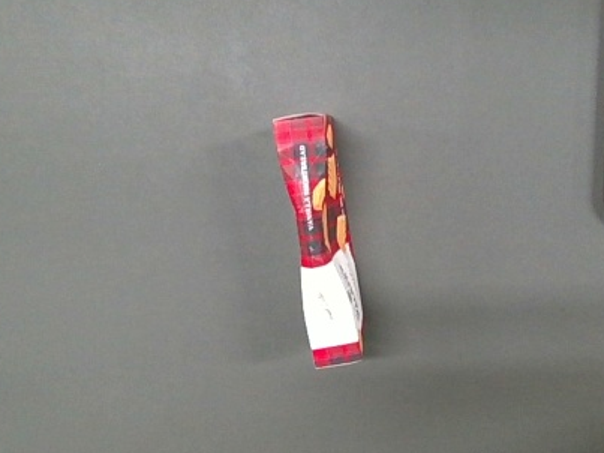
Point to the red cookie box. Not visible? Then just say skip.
column 322, row 246
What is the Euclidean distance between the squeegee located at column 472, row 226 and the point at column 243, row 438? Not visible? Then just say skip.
skip
